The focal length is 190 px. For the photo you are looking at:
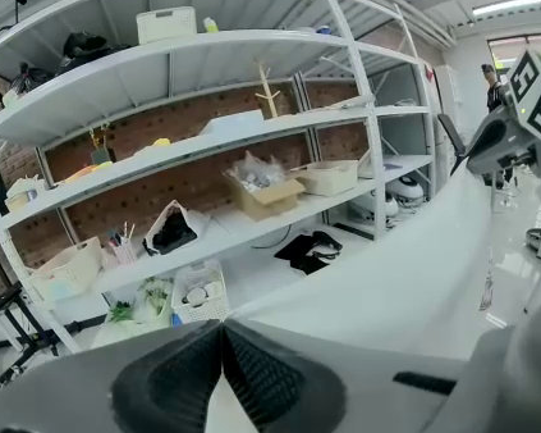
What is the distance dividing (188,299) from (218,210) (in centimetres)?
60.8

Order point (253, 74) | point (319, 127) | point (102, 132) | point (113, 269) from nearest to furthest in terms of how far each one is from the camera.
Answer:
point (113, 269) < point (102, 132) < point (253, 74) < point (319, 127)

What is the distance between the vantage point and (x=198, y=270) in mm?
1014

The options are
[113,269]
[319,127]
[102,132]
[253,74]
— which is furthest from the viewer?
[319,127]

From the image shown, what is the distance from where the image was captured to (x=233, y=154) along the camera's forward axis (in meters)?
1.387

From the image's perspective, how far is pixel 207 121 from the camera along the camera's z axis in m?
1.241

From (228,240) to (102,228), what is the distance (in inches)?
39.09

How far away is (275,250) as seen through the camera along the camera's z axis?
1.460 m

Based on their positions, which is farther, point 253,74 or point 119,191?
point 253,74

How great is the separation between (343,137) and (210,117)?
50.88 inches

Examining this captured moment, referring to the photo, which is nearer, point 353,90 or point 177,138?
point 177,138

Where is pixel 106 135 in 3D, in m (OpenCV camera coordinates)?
(-1.029, -0.565, 0.921)

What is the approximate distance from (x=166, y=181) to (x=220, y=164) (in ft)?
1.333

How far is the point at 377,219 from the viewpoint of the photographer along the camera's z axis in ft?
4.164

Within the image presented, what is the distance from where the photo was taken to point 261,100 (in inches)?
55.27

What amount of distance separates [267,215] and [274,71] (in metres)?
1.032

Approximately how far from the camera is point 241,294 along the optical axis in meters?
1.061

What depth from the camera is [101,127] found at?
886mm

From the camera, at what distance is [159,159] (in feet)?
1.979

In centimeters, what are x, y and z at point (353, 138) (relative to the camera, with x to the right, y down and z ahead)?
(87.2, -78.4, 194.2)

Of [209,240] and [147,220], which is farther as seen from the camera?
[147,220]

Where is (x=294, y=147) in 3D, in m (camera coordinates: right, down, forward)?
(0.217, -0.576, 1.633)

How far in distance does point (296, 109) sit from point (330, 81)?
512mm
